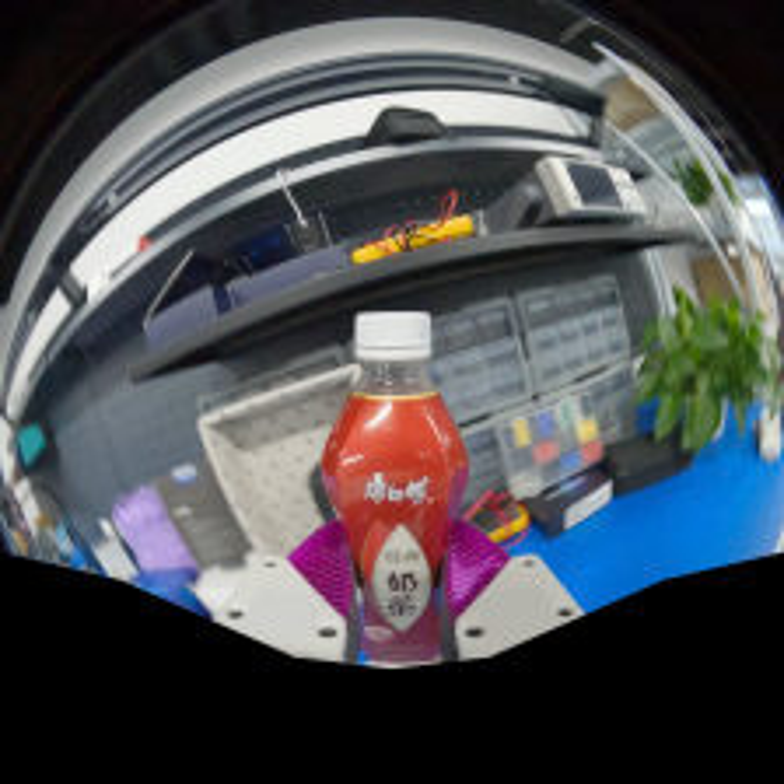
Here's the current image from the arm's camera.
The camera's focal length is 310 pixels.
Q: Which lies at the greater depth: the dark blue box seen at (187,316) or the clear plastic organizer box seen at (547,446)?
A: The clear plastic organizer box
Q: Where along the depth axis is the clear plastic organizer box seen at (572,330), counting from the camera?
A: Approximately 498 mm
